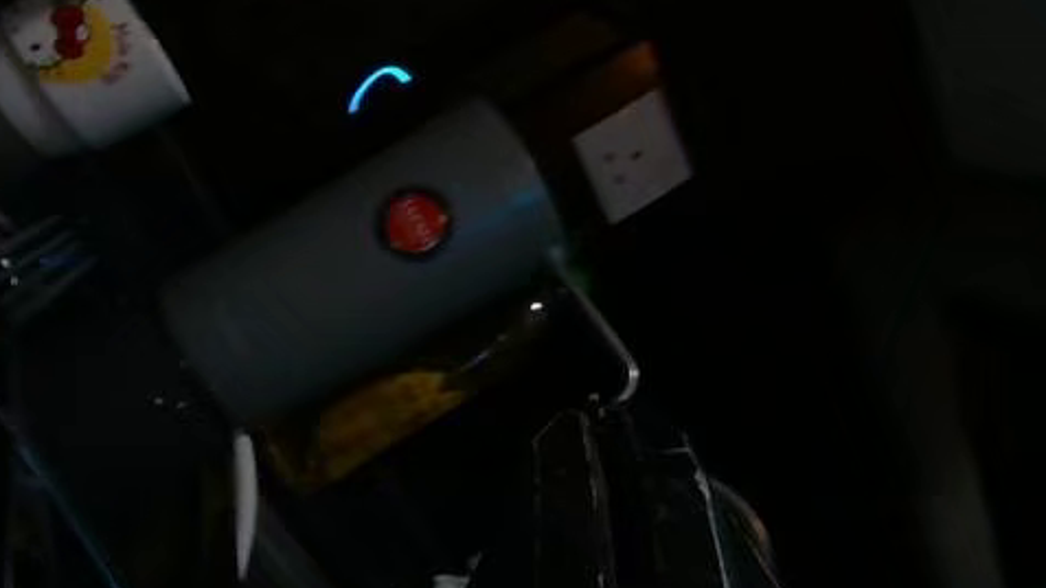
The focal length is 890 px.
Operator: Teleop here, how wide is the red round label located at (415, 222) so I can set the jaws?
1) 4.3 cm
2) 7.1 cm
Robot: 1)
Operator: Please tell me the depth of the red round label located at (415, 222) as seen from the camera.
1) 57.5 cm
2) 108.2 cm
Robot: 1)
